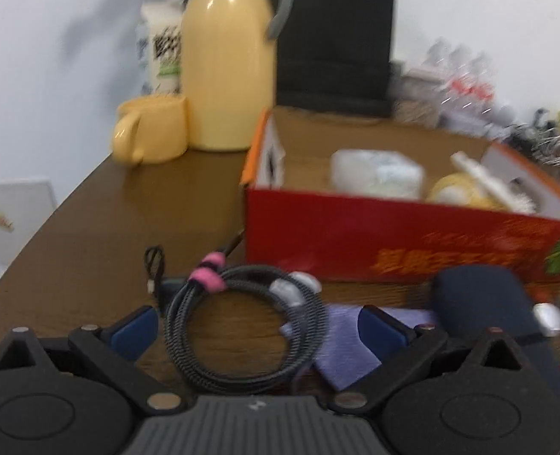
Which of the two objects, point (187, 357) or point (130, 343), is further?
point (187, 357)

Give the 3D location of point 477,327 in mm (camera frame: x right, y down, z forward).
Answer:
(106, 52, 140)

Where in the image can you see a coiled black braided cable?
(244, 329)

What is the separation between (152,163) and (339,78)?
0.360 metres

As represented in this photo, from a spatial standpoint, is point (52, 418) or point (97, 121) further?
point (97, 121)

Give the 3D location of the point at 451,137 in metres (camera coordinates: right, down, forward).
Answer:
(0.237, -0.122, 0.379)

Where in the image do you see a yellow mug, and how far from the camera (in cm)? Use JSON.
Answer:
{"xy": [150, 132], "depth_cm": 37.2}

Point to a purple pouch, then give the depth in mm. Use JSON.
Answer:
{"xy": [346, 350], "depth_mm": 163}

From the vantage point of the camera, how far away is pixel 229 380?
0.135 metres

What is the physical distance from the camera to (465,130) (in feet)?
1.842

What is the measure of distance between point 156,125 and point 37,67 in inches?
20.88

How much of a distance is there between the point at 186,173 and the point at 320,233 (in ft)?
0.765

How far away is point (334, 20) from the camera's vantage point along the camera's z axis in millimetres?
472

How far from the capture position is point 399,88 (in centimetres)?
53.4

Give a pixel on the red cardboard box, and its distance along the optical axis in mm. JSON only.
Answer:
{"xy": [389, 252], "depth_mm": 203}

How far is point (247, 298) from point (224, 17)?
34.8cm

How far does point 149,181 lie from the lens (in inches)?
13.81

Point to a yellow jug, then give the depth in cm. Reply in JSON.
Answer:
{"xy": [227, 60], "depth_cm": 37.2}

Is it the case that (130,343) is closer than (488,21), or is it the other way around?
(130,343)

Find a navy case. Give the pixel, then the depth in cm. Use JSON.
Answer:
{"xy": [483, 308], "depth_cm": 15.0}

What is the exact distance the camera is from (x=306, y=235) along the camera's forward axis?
196 millimetres

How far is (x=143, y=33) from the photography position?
1.340 ft

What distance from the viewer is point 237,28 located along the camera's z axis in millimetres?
352
